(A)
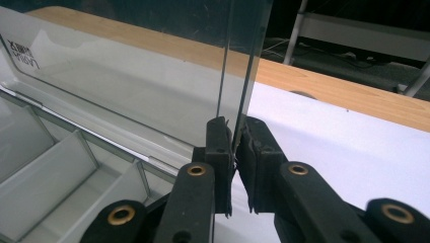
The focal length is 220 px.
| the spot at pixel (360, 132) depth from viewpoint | 211 mm |
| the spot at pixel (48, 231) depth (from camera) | 134 mm |
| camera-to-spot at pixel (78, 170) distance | 149 mm |
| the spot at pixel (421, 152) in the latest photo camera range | 196 mm |
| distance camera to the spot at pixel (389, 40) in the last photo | 1297 mm |
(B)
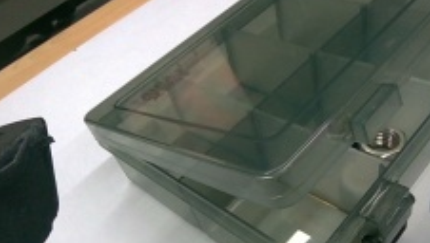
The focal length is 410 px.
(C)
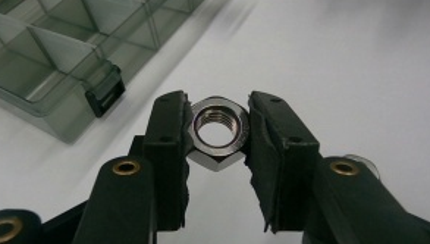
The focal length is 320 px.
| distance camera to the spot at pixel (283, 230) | 88 mm |
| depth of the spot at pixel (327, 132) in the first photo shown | 209 mm |
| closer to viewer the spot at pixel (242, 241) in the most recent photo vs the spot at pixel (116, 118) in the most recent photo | the spot at pixel (242, 241) in the most recent photo |
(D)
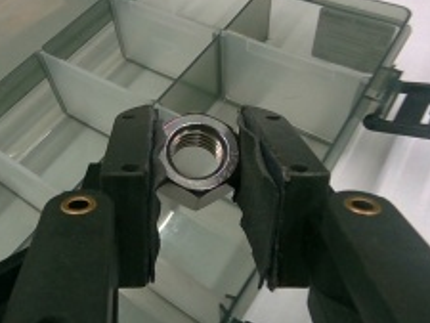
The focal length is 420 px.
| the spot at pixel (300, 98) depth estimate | 183 mm |
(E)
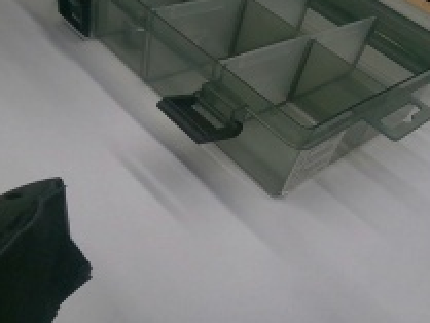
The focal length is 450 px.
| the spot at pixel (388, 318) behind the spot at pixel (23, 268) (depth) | 91 mm |
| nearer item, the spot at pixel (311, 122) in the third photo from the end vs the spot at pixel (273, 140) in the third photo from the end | the spot at pixel (273, 140) in the third photo from the end |
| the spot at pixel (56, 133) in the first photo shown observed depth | 166 mm |
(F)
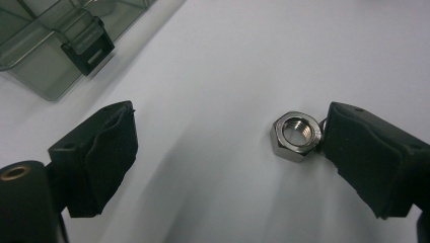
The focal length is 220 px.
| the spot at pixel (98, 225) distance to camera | 98 mm |
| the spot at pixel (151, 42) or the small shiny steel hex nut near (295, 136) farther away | the spot at pixel (151, 42) |
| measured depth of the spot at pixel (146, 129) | 121 mm |
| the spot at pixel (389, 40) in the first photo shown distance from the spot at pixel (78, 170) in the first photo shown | 1694 mm |
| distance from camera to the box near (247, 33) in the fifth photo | 254 mm |
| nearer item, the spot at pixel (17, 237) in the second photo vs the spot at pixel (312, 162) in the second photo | the spot at pixel (17, 237) in the second photo |
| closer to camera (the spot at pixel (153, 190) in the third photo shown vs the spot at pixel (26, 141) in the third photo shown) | the spot at pixel (153, 190) in the third photo shown |
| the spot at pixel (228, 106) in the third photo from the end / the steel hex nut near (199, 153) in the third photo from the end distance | 90 mm |
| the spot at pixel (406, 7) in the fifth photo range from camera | 384 mm |
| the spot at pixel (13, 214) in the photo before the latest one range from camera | 75 mm |
